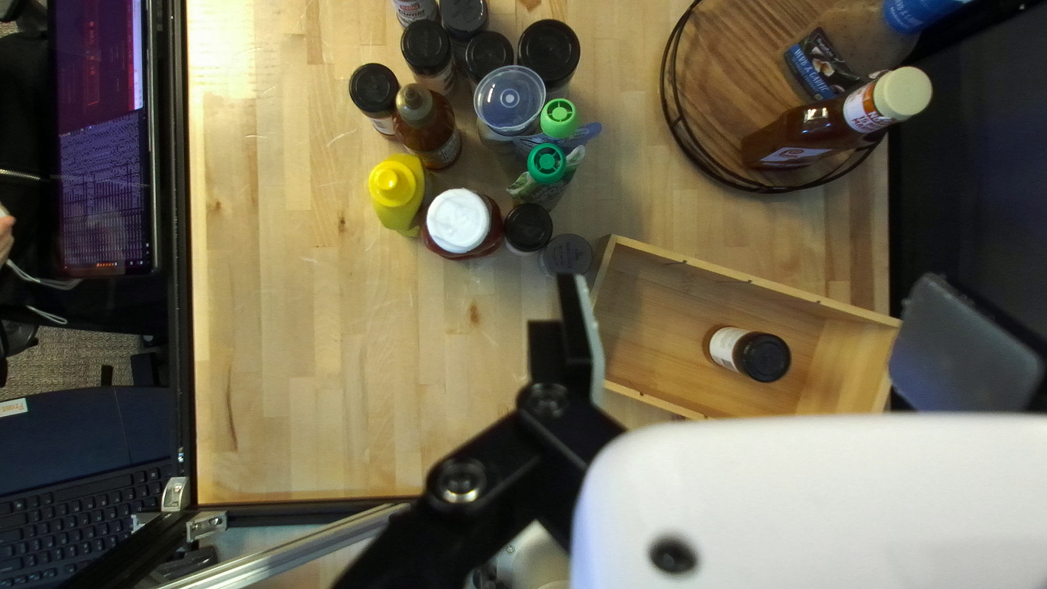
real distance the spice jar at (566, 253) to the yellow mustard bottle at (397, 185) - 159 millimetres.
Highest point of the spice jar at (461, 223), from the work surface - 149 millimetres.
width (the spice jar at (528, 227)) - 44 millimetres.
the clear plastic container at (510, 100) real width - 61 millimetres.
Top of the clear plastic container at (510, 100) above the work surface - 134 millimetres.
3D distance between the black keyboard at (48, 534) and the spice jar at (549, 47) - 927 millimetres.
